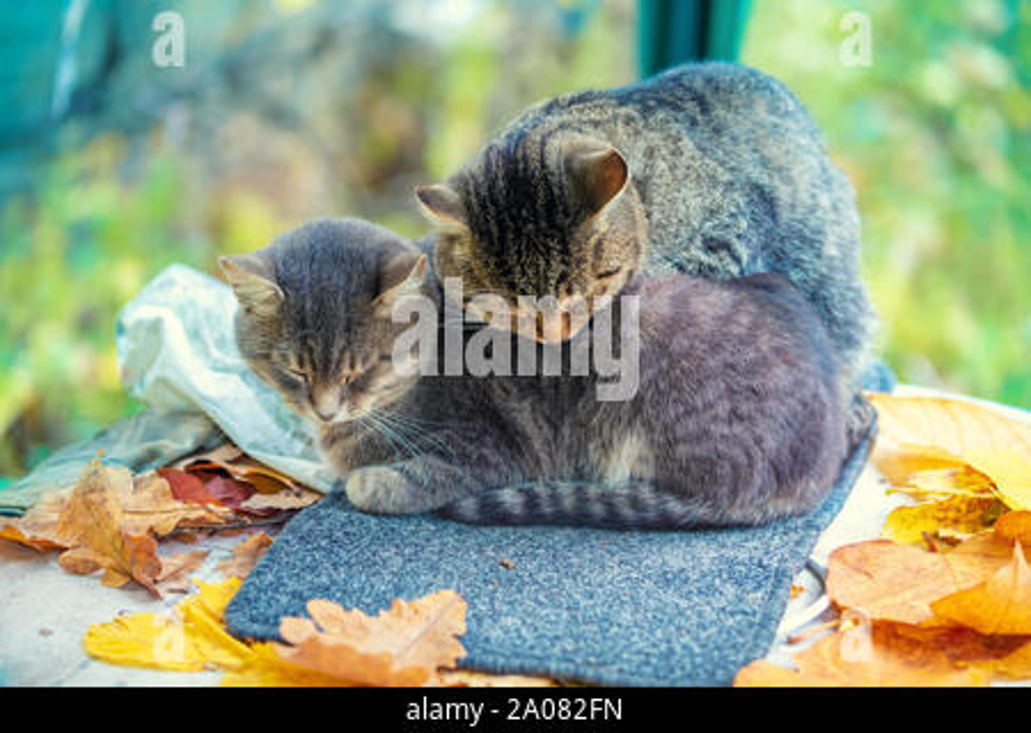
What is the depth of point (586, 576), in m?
0.99
